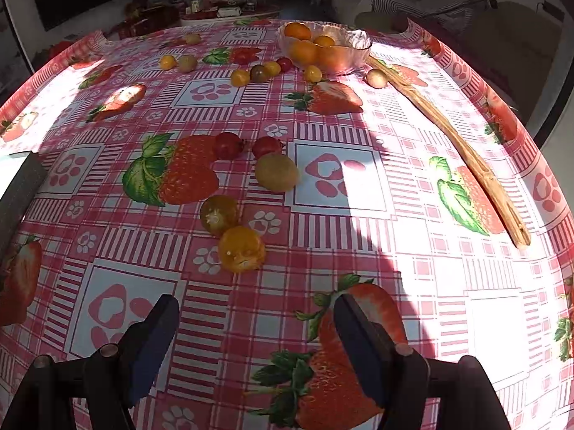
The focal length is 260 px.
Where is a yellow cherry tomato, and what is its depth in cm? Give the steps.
Position in the image: (242, 251)
Edges: (218, 253), (264, 244)
Apparent size = sqrt((264 - 218)^2 + (253 - 244)^2) = 47 px
True size: about 2.4 cm
Depth = focal length * true size / apparent size = 260 * 2.4 / 47 = 13.3 cm
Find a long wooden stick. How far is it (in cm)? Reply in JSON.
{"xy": [424, 107], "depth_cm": 21.6}
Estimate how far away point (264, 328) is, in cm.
12.5
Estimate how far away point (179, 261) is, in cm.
14.7
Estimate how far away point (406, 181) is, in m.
0.170
